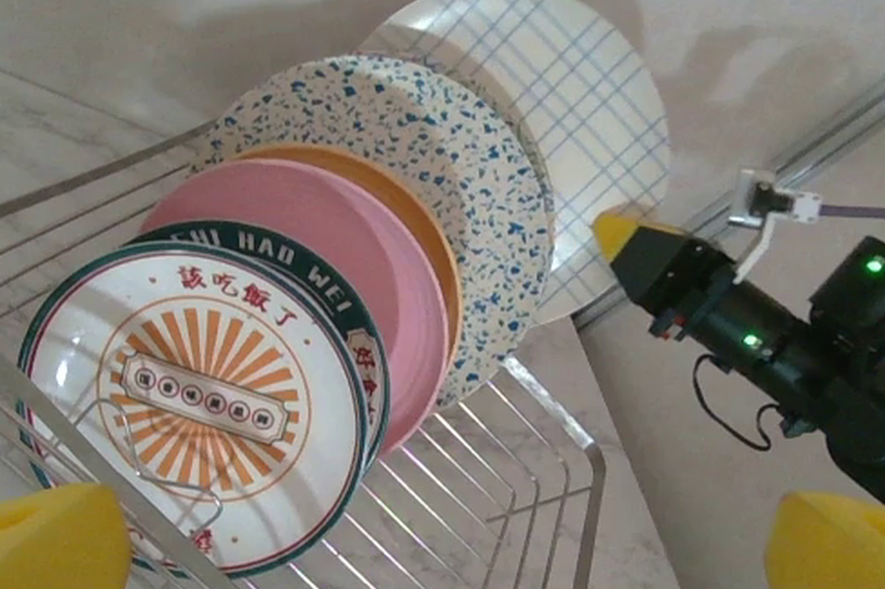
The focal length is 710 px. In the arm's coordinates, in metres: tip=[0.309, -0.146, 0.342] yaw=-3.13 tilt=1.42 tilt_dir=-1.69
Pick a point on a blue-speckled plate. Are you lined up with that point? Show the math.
Blue-speckled plate: pixel (389, 109)
Going straight down, the gripper lands: below the picture
Gap right in the picture ≈ 0.055 m
Gap up in the picture ≈ 0.392 m
Picture right, in the arm's axes = (cos(yaw), sin(yaw)) = (cos(-3.13), sin(-3.13)) = (-1.000, -0.012)
Picture up, in the arm's axes = (-sin(yaw), cos(yaw)) = (0.012, -1.000)
Move = gap right × picture right + gap up × picture up = 0.055 × (-1.000, -0.012) + 0.392 × (0.012, -1.000) = (-0.050, -0.393) m
Goal = tip + move = (0.309, -0.146) + (-0.050, -0.393) = (0.259, -0.539) m
Length of the move = √((-0.050)² + (-0.393)²) = 0.396 m
Lined up (within 0.02 m)? 0.396 ≥ 0.02, so no
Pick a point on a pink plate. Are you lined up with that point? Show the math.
Pink plate: pixel (300, 200)
Going straight down, the gripper lands: below the picture
Gap right in the picture ≈ 0.022 m
Gap up in the picture ≈ 0.275 m
Picture right, in the arm's axes = (cos(yaw), sin(yaw)) = (cos(-3.13), sin(-3.13)) = (-1.000, -0.012)
Picture up, in the arm's axes = (-sin(yaw), cos(yaw)) = (0.012, -1.000)
Move = gap right × picture right + gap up × picture up = 0.022 × (-1.000, -0.012) + 0.275 × (0.012, -1.000) = (-0.019, -0.275) m
Goal = tip + move = (0.309, -0.146) + (-0.019, -0.275) = (0.290, -0.421) m
Length of the move = √((-0.019)² + (-0.275)²) = 0.276 m
Lined up (within 0.02 m)? 0.276 ≥ 0.02, so no
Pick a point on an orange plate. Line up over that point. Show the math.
Orange plate: pixel (383, 185)
Going straight down, the gripper lands: below the picture
Gap right in the picture ≈ 0.060 m
Gap up in the picture ≈ 0.304 m
Picture right, in the arm's axes = (cos(yaw), sin(yaw)) = (cos(-3.13), sin(-3.13)) = (-1.000, -0.012)
Picture up, in the arm's axes = (-sin(yaw), cos(yaw)) = (0.012, -1.000)
Move = gap right × picture right + gap up × picture up = 0.060 × (-1.000, -0.012) + 0.304 × (0.012, -1.000) = (-0.056, -0.305) m
Goal = tip + move = (0.309, -0.146) + (-0.056, -0.305) = (0.253, -0.451) m
Length of the move = √((-0.056)² + (-0.305)²) = 0.310 m
Lined up before the move (within 0.02 m)? 0.310 ≥ 0.02, so no
